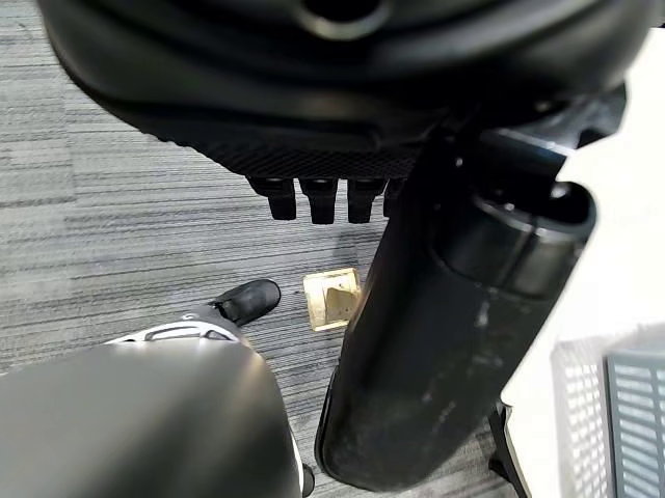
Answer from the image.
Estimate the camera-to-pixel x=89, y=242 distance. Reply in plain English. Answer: It's about 21.4 inches away.
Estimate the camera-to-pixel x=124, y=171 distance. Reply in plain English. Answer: It's about 22.3 inches away.
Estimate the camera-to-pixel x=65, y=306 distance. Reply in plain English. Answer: It's about 20.8 inches away.
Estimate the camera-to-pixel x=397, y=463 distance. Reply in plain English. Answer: It's about 2.9 inches away.
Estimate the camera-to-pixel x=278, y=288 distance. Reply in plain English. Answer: It's about 24.1 inches away.
